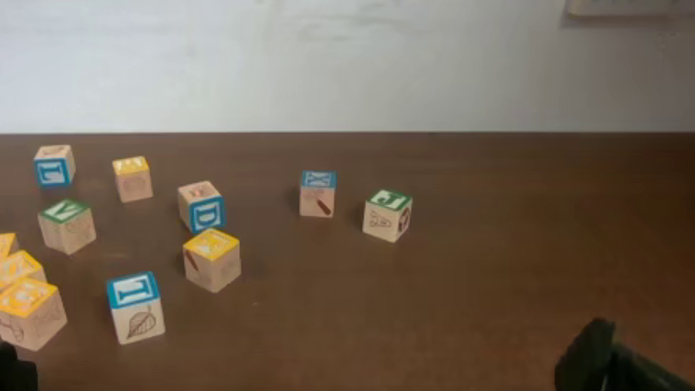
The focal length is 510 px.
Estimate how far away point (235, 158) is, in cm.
56.4
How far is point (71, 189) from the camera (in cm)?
50.3
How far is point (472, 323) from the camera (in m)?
0.344
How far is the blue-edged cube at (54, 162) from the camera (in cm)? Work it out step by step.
Actual span: about 4.1 cm
Edges: (54, 145), (54, 186)
Apparent span = 186 - 145 = 41 px
Distance from the camera = focal length * actual span / apparent span = 510 * 4.1 / 41 = 51.0 cm
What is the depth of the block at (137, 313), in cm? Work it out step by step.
Actual span: about 4.0 cm
Edges: (128, 276), (143, 337)
Apparent span = sqrt((143 - 128)^2 + (337 - 276)^2) = 63 px
Distance from the camera = focal length * actual span / apparent span = 510 * 4.0 / 63 = 32.4 cm
